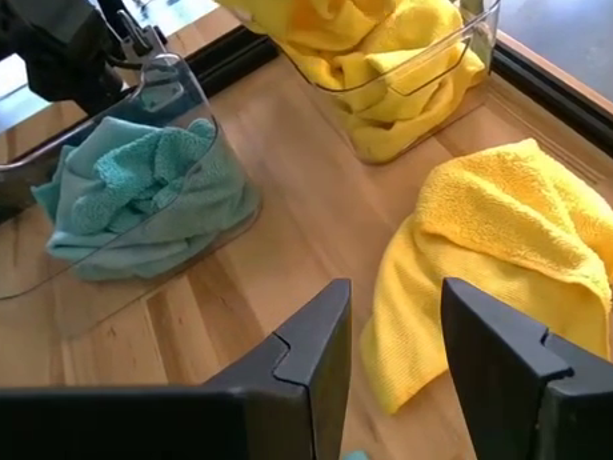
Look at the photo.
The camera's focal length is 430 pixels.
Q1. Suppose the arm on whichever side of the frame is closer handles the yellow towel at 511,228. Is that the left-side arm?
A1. no

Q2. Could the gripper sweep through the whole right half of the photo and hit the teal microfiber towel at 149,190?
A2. no

